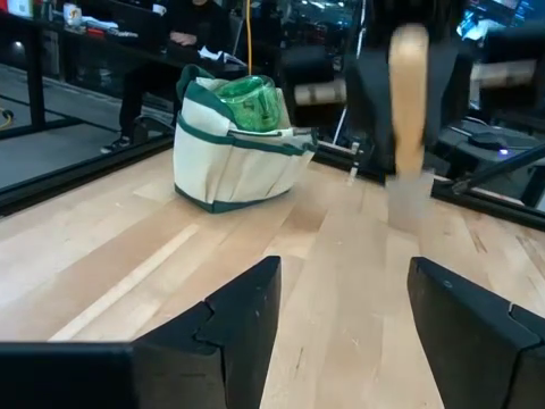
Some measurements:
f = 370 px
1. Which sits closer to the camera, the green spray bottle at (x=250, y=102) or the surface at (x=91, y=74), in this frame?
green spray bottle at (x=250, y=102)
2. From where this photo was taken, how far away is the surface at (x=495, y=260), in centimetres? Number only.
51.7
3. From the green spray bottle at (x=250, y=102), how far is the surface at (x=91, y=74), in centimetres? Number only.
368.0
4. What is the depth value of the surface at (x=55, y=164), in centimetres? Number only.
229.6
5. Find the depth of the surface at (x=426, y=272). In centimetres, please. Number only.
8.9
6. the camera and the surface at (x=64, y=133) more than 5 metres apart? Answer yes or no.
no
